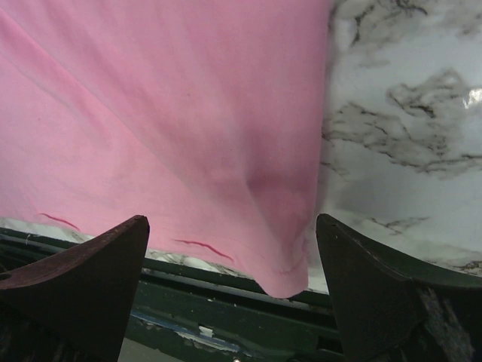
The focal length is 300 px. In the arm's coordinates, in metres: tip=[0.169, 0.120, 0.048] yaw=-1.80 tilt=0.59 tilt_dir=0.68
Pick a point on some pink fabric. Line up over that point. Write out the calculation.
Pink fabric: pixel (169, 111)
Going straight down, the gripper lands at: (257, 192)
Gap right in the image ≈ -0.056 m
Gap up in the image ≈ 0.042 m
Image right, in the arm's axes = (cos(yaw), sin(yaw)) = (cos(-1.80), sin(-1.80)) = (-0.227, -0.974)
Image up, in the arm's axes = (-sin(yaw), cos(yaw)) = (0.974, -0.227)
Move = gap right * image right + gap up * image up = -0.056 * (-0.227, -0.974) + 0.042 * (0.974, -0.227) = (0.054, 0.045) m
Target = tip + move = (0.169, 0.120) + (0.054, 0.045) = (0.223, 0.165) m
Distance to move = sqrt(0.054^2 + 0.045^2) = 0.070 m
Lined up before the move (within 0.02 m)? 0.070 >= 0.02, so no
